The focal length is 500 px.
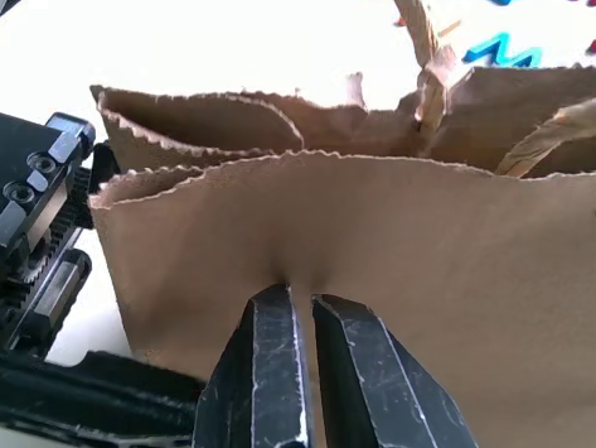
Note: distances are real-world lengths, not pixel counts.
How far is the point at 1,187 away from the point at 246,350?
8.1 cm

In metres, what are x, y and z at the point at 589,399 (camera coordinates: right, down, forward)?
(0.076, 0.046, 0.131)

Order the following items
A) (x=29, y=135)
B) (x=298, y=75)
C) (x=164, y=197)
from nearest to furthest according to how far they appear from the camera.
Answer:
1. (x=164, y=197)
2. (x=29, y=135)
3. (x=298, y=75)

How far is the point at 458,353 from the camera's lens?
0.116 meters

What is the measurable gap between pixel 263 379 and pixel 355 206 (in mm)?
40

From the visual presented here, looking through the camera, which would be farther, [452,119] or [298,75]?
[298,75]

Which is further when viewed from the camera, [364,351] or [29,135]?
[29,135]

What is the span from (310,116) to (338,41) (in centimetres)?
25.1

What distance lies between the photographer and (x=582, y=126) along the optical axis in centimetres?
8.8

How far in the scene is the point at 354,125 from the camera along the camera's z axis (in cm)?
10.7

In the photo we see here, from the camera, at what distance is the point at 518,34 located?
0.358 metres

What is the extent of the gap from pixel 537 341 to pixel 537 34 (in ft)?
1.029

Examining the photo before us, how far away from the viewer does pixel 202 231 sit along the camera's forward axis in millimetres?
95

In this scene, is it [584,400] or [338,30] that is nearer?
[584,400]

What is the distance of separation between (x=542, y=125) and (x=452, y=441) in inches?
2.30

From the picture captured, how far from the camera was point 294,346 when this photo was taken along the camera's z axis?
7.2 centimetres

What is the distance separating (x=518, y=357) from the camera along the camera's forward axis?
116mm

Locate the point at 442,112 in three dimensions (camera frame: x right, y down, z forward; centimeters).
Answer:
(2.8, -2.1, 9.8)

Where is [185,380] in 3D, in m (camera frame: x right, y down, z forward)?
(-0.027, 0.038, 0.117)

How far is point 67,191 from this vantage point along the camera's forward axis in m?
0.135

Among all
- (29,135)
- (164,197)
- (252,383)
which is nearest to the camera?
(252,383)

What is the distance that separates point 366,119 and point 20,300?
0.095 meters

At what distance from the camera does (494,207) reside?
0.305 ft
